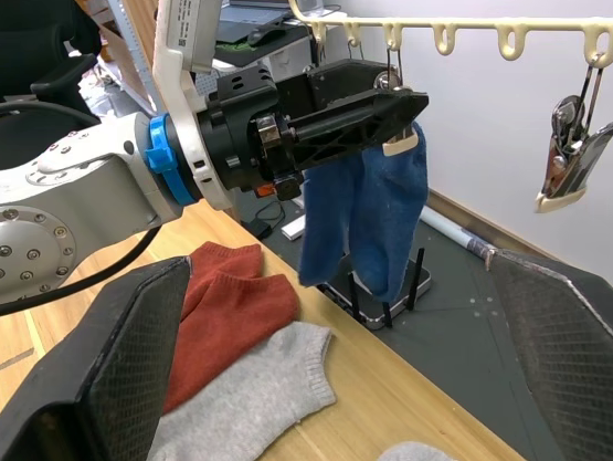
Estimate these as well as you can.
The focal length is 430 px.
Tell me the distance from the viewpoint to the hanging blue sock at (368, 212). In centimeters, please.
~32.0 centimeters

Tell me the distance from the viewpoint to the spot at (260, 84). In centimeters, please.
~21.1 centimeters

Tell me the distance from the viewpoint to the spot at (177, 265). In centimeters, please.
~9.7 centimeters

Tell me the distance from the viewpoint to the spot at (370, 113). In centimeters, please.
~20.9 centimeters

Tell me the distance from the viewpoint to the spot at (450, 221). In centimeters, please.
~136.8 centimeters

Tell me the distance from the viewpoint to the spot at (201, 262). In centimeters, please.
~47.1 centimeters

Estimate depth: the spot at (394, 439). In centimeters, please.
~32.5 centimeters

